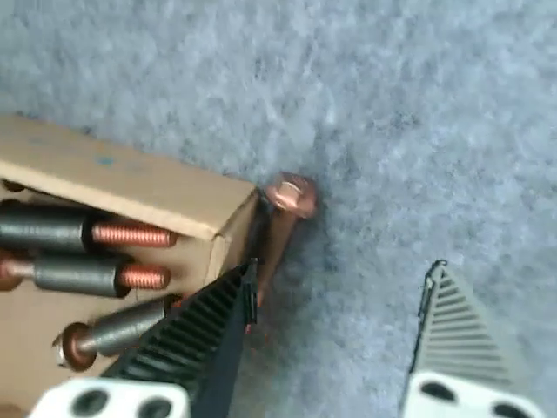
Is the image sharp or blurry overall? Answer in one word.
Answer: Blurry
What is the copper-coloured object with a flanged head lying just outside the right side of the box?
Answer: It is a bolt.
If I'm looking through this camera, how far away is the cardboard box at (x=131, y=186) in centimetres?
Answer: 11.2 centimeters.
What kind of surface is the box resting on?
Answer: A mottled grey, carpet-like surface
Depth comparison between pixel (x=285, y=399) and the copper bolt at (x=278, y=219): which is farther?
Answer: Pixel (x=285, y=399).
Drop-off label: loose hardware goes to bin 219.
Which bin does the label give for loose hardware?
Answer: Bin 219
